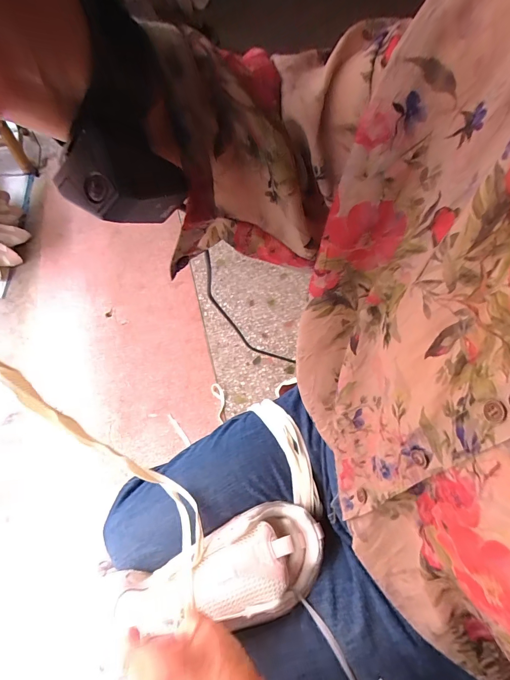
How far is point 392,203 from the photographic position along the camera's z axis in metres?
0.23

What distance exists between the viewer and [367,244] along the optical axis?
0.809 feet

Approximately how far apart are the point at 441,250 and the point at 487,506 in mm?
134

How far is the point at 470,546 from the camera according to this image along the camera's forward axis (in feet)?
0.61

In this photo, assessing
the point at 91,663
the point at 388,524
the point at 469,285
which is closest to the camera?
the point at 469,285

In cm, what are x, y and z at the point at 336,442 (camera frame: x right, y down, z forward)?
(7.1, 9.0, 30.1)

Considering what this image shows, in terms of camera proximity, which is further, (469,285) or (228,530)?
(228,530)

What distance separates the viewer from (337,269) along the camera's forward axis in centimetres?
26.0

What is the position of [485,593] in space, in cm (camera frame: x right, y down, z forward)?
(11.7, 12.9, 17.6)

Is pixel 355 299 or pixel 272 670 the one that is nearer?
pixel 355 299

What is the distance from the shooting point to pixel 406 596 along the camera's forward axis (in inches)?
11.04

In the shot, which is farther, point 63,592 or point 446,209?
point 63,592

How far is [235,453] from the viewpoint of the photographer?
1.348 feet

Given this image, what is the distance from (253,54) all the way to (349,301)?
7.08 inches

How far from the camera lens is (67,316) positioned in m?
1.10

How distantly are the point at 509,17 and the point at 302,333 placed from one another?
215mm

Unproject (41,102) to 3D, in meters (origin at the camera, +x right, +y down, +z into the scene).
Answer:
(-0.084, -0.093, 0.136)

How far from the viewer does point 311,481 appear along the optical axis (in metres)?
0.41

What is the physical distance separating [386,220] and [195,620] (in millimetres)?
354

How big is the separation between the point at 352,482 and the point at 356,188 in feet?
0.76

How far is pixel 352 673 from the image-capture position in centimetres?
30.9

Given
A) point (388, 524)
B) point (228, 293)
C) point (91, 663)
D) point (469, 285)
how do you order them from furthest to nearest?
1. point (228, 293)
2. point (91, 663)
3. point (388, 524)
4. point (469, 285)

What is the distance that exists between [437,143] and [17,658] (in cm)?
108.7
